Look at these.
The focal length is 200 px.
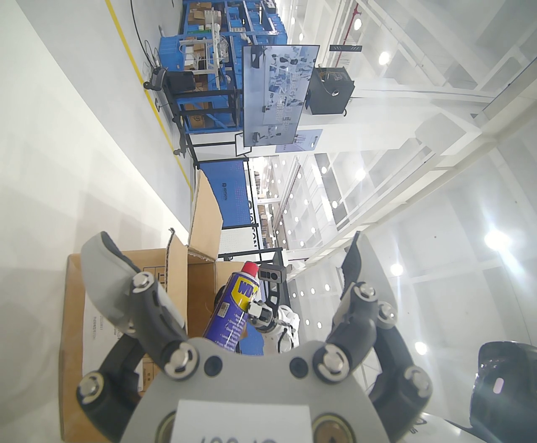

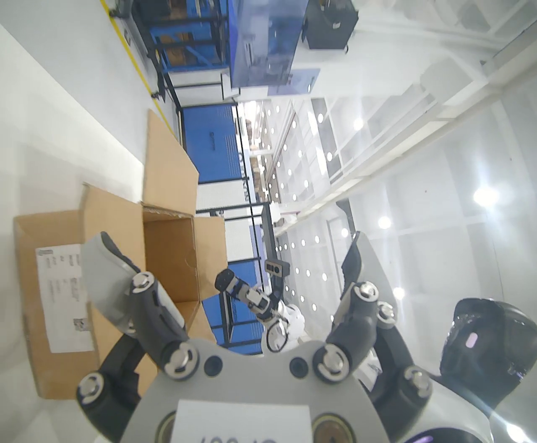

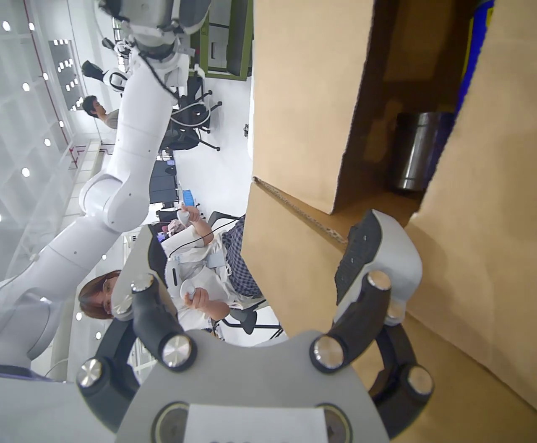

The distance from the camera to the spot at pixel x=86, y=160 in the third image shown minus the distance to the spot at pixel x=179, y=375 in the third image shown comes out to seventeen feet.
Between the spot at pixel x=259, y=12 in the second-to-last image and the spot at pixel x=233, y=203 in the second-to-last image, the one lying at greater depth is the spot at pixel x=233, y=203 in the second-to-last image.
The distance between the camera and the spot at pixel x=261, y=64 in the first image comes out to seven feet.
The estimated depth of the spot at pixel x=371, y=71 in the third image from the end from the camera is twelve feet.
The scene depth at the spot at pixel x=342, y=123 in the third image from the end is eleven feet.
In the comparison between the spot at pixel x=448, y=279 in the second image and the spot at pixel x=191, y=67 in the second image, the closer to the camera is the spot at pixel x=191, y=67 in the second image.
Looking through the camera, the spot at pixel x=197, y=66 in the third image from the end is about eight feet away.
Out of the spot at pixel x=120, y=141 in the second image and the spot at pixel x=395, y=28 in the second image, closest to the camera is the spot at pixel x=120, y=141 in the second image.
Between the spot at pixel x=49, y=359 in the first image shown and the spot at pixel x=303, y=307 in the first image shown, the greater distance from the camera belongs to the spot at pixel x=303, y=307 in the first image shown.
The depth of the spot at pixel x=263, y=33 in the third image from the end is ten feet.
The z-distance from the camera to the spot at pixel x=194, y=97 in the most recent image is eight feet.
